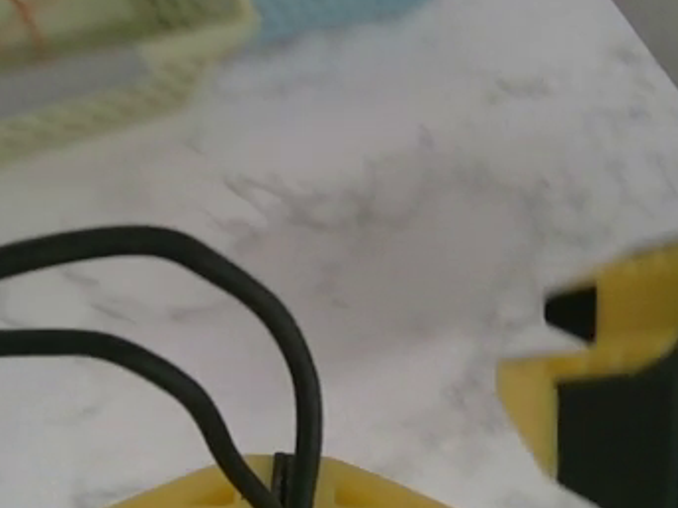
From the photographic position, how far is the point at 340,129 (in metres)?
0.459

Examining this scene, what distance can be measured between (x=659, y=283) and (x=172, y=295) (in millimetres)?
211

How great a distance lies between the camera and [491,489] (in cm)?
40.2

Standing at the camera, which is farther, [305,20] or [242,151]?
[305,20]

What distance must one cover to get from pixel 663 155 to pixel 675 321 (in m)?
0.338

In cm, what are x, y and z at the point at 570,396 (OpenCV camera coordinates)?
(6.8, 4.2, 23.5)

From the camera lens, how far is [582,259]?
50.5cm

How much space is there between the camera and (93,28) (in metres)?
0.405

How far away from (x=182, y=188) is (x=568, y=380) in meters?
0.228

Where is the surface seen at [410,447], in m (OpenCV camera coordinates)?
(0.035, 0.097, 0.391)

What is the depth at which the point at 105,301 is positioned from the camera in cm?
34.9

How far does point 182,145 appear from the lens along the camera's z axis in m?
0.405

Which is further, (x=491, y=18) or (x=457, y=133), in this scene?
(x=491, y=18)

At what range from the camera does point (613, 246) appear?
0.525 m

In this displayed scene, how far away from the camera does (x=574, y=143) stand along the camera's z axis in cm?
55.2

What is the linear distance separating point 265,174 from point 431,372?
139mm

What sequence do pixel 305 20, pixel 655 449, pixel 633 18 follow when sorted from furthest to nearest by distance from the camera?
pixel 633 18
pixel 305 20
pixel 655 449

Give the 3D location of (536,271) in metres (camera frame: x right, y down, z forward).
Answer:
(0.120, 0.011, 0.483)

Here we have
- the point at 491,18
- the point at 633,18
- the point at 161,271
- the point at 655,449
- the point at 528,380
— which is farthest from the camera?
the point at 633,18

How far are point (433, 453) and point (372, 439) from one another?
3.5cm

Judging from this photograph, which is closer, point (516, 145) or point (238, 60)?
point (238, 60)

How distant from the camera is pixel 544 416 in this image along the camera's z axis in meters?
0.242

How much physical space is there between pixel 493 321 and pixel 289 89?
0.587 ft
